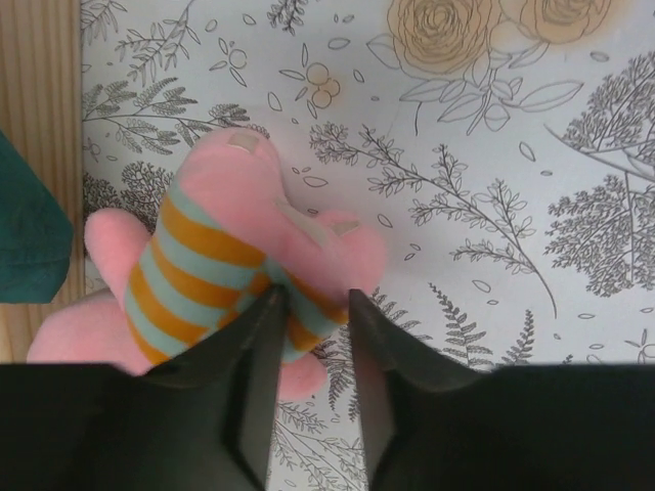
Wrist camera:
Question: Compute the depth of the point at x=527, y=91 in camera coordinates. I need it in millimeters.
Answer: The point at x=527, y=91 sits about 147 mm away.

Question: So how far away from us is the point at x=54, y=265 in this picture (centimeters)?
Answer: It's 17.1 cm away.

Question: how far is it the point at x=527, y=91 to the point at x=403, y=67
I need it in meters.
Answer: Around 0.047 m, point to point.

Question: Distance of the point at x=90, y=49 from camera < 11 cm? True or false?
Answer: False

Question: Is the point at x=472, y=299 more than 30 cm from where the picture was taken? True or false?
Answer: False

